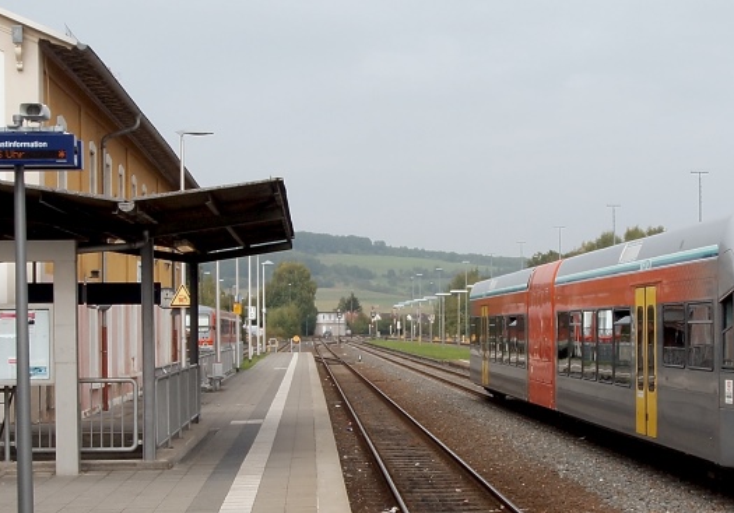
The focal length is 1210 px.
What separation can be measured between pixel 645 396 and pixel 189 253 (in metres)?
8.41

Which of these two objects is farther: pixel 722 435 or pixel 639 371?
pixel 639 371

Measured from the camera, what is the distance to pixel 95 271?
26481 mm

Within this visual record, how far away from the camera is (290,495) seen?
42.4 ft

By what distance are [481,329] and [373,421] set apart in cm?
525

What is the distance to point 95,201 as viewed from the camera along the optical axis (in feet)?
43.0

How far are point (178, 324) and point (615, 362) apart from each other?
83.3ft

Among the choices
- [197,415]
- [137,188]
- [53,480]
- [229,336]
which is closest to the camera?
[53,480]

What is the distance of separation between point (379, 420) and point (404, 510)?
12928mm

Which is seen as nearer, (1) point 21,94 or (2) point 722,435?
(2) point 722,435

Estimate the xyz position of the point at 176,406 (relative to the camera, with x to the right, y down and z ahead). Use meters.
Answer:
(-2.86, 2.27, 18.39)

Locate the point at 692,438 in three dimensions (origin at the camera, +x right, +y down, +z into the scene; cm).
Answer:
(356, 199, 1295)

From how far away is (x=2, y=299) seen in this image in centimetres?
2115

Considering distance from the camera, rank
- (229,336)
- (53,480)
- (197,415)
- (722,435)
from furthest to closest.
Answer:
1. (229,336)
2. (197,415)
3. (53,480)
4. (722,435)

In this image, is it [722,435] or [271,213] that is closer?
[722,435]

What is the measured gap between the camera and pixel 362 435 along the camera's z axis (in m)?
20.9

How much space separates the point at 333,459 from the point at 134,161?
2099 centimetres

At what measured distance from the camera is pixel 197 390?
21.6 meters

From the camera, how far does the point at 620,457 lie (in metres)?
17.0

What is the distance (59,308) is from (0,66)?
9298mm

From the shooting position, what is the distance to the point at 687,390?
13.1m

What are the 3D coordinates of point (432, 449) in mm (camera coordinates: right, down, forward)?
(1035, 3042, 18900)

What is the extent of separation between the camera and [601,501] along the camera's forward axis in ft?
42.7
